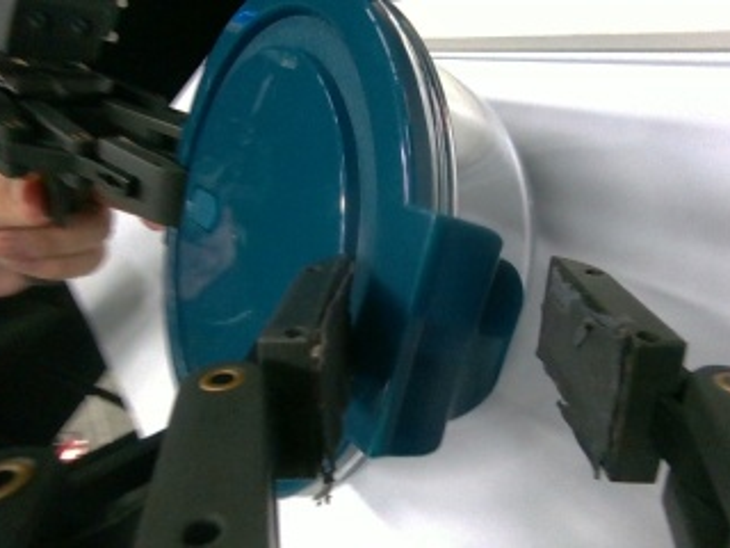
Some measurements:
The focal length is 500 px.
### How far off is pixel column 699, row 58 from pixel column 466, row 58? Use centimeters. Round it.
roughly 12 centimeters

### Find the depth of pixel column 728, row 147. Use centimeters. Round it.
It's roughly 15 centimeters from the lens.

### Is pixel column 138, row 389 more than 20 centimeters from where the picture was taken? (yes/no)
yes

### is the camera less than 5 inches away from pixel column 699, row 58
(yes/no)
no

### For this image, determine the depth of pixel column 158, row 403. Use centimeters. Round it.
Estimated at 29 centimeters.

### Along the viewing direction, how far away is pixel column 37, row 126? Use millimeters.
Around 213 millimeters.

